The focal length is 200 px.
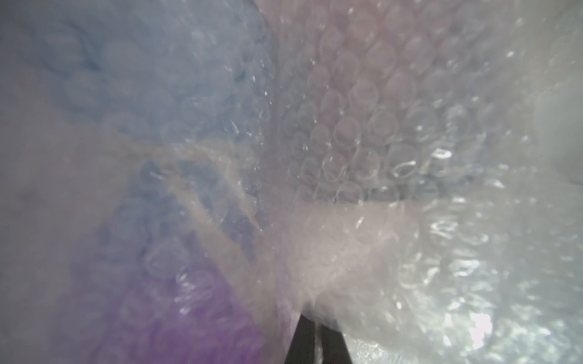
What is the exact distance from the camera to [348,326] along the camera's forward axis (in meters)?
0.094
